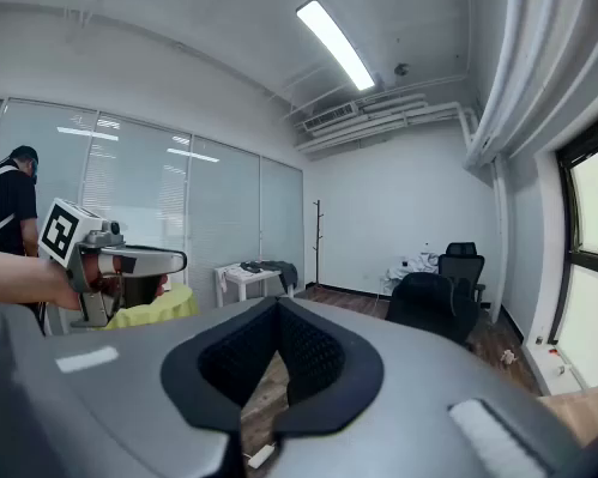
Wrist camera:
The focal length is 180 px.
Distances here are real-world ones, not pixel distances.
Any idea how far the spot at pixel (378,191) is from the spot at pixel (361,186)? -> 1.0 ft
Less than 20 ft between the lens and the spot at pixel (378,191)? -> yes
How far is the spot at pixel (372,156) from where the picture was taken? -> 9.1 ft
What distance separates the spot at pixel (372,156) from the spot at pixel (203,187)? -> 8.8 ft
What's the z-distance of the spot at pixel (266,43) from the camera? -> 4.5 ft
Give me the range from the camera to the spot at pixel (217,222). -> 6.8 ft
Tell me how far into the scene the spot at pixel (361,186) sits, measured from the camera. -> 9.7 ft
